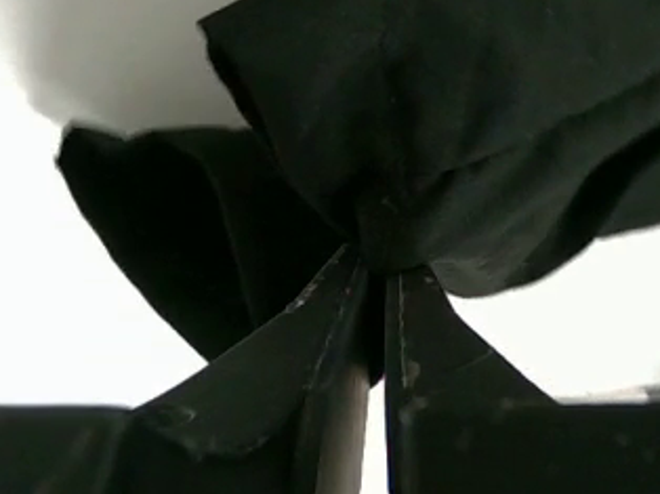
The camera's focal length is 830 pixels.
what is distance of the trousers at (589, 15) to the camera
(in centimetres) -> 24.7 cm
Estimate the depth separation of the spot at pixel (524, 335) relative to the spot at pixel (310, 463). (in centimetres) -> 32.8 cm
how far between the trousers at (589, 15) and the spot at pixel (604, 318)
(in centimetres) -> 22.3 cm
Straight-line distance, the spot at pixel (555, 328) to the spot at pixel (524, 335) in centimetres? -> 2.1 cm
What's the range from the camera to the spot at pixel (368, 263) in centimetres? -> 13.2 cm
